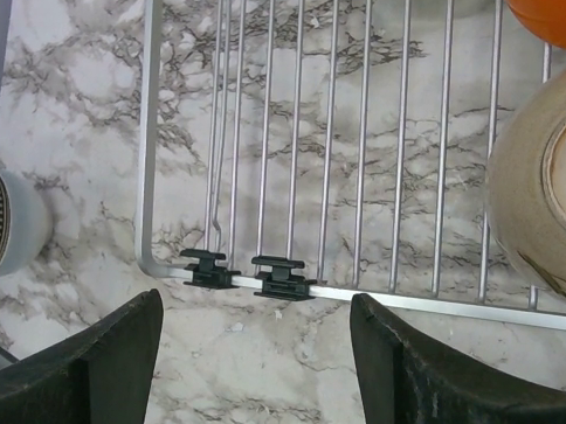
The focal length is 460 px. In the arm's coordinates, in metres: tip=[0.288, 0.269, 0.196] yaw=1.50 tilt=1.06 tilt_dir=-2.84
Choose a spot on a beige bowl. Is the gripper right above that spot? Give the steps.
Beige bowl: at (565, 162)
Going straight down, the gripper lands at: (417, 291)
Offset right in the picture ≈ 0.087 m
Offset up in the picture ≈ 0.047 m
Picture right, in the arm's axes = (cos(yaw), sin(yaw)) = (cos(1.50), sin(1.50)) = (0.071, 0.997)
Picture up, in the arm's axes = (-sin(yaw), cos(yaw)) = (-0.997, 0.071)
Move = offset right × picture right + offset up × picture up = 0.087 × (0.071, 0.997) + 0.047 × (-0.997, 0.071) = (-0.041, 0.090) m
New position = tip + move = (0.288, 0.269) + (-0.041, 0.090) = (0.247, 0.359) m
Length of the move = √((-0.041)² + 0.090²) = 0.099 m
Lined up (within 0.02 m)? 0.099 ≥ 0.02, so no
